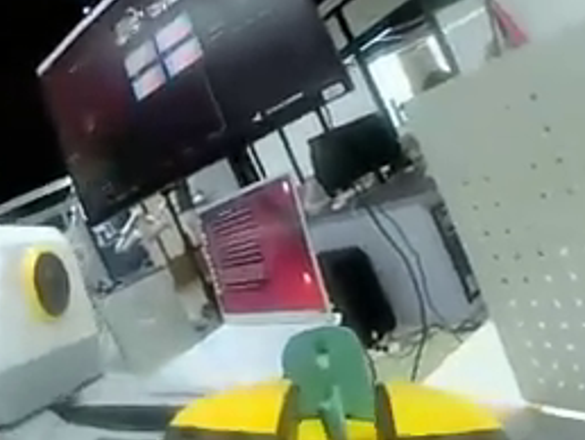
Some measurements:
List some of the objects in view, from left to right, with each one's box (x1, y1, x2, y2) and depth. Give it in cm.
1. black computer monitor: [311, 113, 406, 195]; 320.6 cm
2. black office chair: [317, 247, 397, 347]; 264.4 cm

